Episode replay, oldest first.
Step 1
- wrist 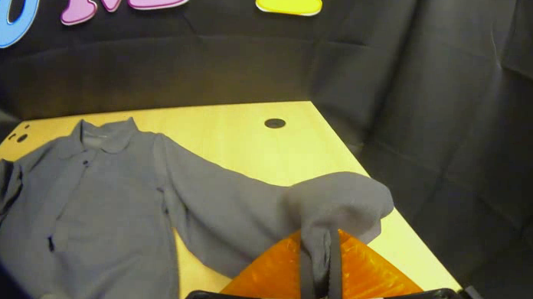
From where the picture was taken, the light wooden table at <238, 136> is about 55.4 cm away.
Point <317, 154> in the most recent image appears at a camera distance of 49.7 cm.
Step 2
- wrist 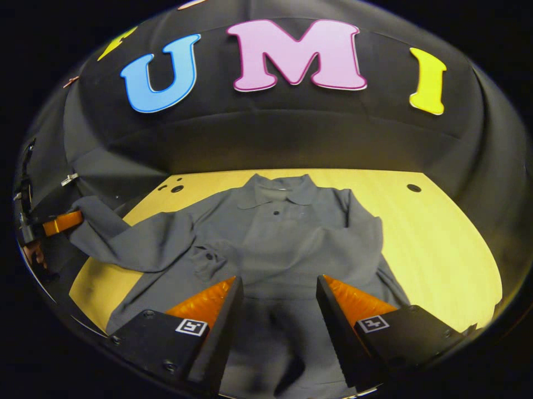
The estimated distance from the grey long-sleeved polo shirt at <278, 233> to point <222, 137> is 39.5 cm.
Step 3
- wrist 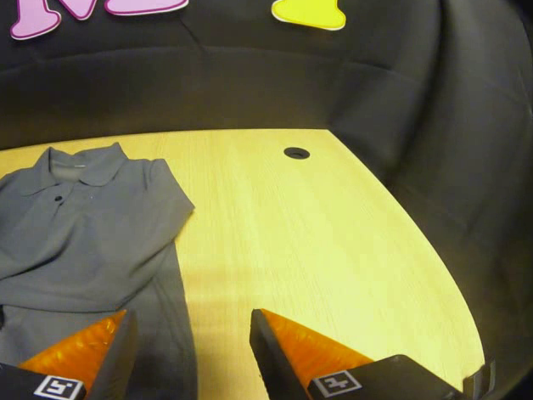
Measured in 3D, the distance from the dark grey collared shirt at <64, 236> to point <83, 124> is 38.5 cm.
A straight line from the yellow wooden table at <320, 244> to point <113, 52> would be 51.6 cm long.
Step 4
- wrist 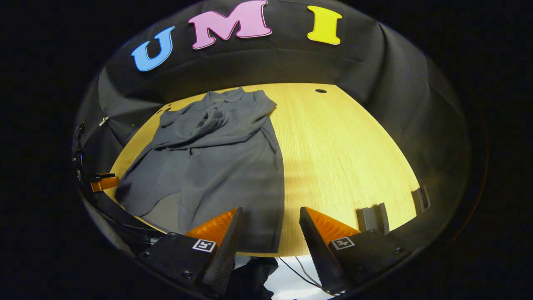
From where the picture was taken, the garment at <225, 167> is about 24.1 cm away.
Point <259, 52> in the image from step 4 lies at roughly 43.6 cm from the camera.
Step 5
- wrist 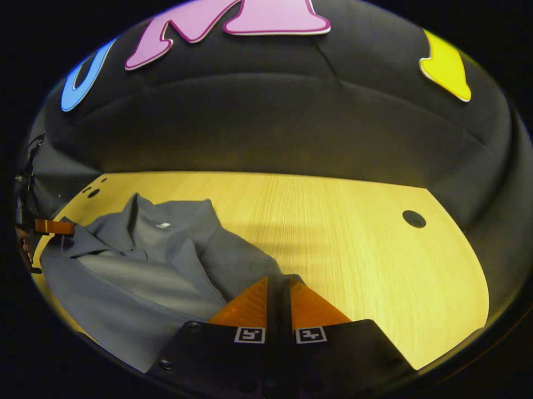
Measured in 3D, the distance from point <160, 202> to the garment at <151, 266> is 17.3 cm.
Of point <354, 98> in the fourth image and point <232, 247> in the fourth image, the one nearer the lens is point <232, 247> in the fourth image.
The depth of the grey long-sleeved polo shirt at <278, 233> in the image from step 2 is 34.9 cm.
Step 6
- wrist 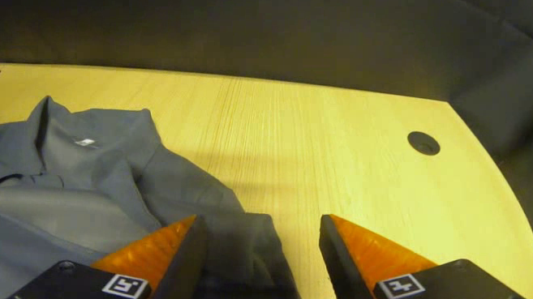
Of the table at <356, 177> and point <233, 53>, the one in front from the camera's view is the table at <356, 177>.
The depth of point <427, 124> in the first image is 55.4 cm.
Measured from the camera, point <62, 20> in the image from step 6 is 26.4 cm away.
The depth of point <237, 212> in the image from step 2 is 43.0 cm.
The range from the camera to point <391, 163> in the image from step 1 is 68.5 cm.
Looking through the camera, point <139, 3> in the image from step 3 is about 32.2 cm away.
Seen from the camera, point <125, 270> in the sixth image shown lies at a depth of 8.7 cm.
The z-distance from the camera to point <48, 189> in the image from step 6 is 18.3 cm.
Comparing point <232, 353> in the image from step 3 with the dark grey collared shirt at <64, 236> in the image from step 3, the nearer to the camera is point <232, 353> in the image from step 3.
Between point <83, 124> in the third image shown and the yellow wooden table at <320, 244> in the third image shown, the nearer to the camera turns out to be the yellow wooden table at <320, 244> in the third image shown.
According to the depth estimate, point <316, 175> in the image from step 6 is 26.9 cm from the camera.
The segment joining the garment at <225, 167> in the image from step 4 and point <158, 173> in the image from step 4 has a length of 18.6 cm.
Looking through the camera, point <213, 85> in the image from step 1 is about 62.9 cm away.
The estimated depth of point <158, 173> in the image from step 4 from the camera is 24.1 cm.
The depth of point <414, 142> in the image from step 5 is 24.3 cm.
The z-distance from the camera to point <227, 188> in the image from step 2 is 55.2 cm.
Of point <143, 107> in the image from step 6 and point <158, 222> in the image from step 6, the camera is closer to point <158, 222> in the image from step 6.
